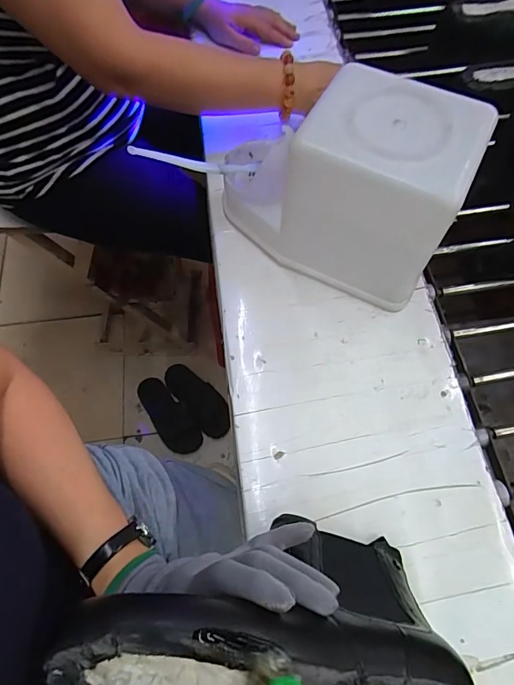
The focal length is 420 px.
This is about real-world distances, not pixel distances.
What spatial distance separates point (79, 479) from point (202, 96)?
0.44 meters

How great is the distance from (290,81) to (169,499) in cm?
49.4

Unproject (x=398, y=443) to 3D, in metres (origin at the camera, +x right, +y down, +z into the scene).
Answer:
(0.136, 0.097, 0.401)

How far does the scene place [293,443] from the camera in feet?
1.31

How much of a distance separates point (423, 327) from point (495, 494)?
0.568 feet

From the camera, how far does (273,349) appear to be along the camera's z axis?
1.431ft

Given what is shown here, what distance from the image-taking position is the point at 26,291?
56.40 inches

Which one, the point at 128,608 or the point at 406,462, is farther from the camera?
the point at 406,462

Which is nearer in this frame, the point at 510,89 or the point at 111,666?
the point at 111,666

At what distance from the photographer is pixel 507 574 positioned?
354 millimetres

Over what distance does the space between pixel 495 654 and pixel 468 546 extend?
7.7 centimetres

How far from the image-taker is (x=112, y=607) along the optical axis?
0.20 meters

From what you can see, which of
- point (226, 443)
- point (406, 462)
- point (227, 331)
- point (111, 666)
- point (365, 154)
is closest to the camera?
point (111, 666)

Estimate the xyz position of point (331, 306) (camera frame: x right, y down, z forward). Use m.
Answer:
(0.082, -0.040, 0.457)

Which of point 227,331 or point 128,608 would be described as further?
point 227,331

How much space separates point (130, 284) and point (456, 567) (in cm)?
89.2

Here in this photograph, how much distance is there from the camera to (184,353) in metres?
1.29

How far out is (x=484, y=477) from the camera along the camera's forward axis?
0.39 m

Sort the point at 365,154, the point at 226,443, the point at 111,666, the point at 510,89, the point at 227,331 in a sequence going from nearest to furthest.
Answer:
1. the point at 111,666
2. the point at 365,154
3. the point at 227,331
4. the point at 510,89
5. the point at 226,443

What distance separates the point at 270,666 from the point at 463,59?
90.3 centimetres

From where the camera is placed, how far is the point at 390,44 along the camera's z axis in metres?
0.75

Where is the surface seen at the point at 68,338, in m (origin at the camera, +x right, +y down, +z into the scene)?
(-0.596, -0.013, 1.311)

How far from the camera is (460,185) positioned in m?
0.33
